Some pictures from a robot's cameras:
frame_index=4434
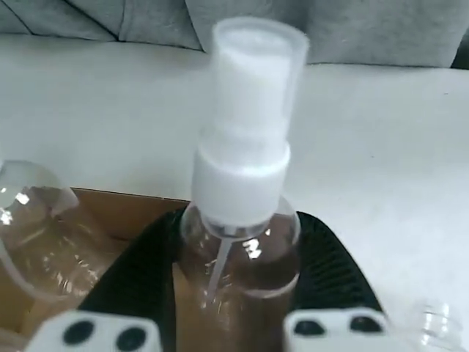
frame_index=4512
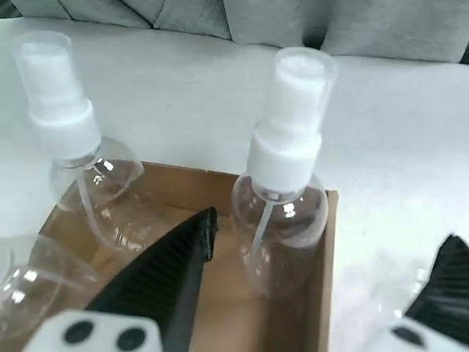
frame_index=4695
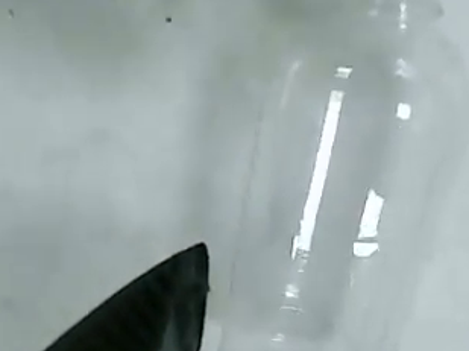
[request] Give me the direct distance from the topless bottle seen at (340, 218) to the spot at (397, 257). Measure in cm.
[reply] 1.9 cm
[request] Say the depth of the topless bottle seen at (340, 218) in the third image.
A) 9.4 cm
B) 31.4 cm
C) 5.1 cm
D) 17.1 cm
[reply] D
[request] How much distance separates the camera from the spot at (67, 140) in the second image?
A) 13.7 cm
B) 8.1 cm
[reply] A
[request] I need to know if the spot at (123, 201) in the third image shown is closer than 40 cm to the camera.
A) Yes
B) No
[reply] A
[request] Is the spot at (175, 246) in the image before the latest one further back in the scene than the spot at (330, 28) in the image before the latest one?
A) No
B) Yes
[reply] A
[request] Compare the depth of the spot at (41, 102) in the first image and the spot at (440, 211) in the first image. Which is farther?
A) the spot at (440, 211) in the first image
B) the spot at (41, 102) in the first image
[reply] B
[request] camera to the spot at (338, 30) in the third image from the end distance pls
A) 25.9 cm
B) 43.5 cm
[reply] A
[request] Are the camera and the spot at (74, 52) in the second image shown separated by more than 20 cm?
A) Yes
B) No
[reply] A
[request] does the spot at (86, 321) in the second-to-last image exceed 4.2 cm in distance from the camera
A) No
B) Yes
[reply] B
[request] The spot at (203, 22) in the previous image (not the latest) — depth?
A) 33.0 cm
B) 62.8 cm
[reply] A
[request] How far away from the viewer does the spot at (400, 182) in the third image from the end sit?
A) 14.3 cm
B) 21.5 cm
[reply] B
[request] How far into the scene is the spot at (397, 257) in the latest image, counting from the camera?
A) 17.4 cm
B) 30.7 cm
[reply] A
